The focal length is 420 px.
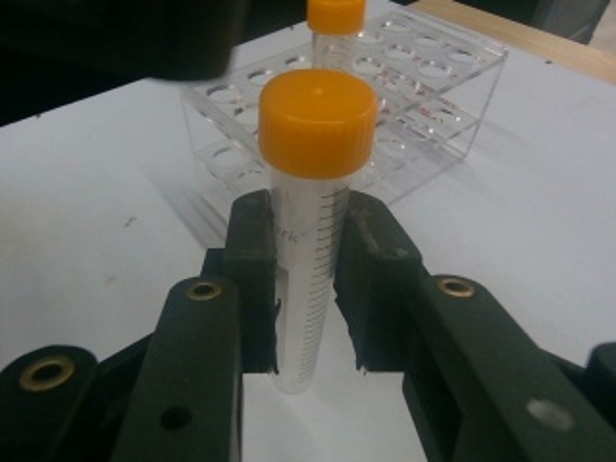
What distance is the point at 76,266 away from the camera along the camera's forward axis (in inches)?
8.48

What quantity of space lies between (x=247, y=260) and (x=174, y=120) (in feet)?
0.87

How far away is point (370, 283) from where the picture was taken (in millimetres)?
77

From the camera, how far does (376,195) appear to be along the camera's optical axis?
9.90 inches

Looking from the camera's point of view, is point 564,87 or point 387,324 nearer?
point 387,324

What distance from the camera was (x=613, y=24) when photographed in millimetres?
2132

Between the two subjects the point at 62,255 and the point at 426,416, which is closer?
the point at 426,416

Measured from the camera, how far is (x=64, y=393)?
5.0 cm

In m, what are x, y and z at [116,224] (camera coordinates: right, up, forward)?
(-0.112, 0.004, 0.236)

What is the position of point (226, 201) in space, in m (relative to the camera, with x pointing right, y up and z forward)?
(-0.049, 0.018, 0.248)

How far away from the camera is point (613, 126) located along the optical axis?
1.021 feet

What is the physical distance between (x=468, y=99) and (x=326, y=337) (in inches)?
9.21

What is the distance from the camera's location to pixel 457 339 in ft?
0.20

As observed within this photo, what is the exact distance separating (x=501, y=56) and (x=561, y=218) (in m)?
0.10

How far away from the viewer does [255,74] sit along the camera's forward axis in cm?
21.7

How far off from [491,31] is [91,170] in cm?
42.7

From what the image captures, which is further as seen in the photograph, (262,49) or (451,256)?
(262,49)

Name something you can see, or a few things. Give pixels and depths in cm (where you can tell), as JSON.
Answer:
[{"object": "clear rack", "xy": [405, 87]}, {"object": "tube", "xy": [310, 239], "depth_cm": 8.2}]
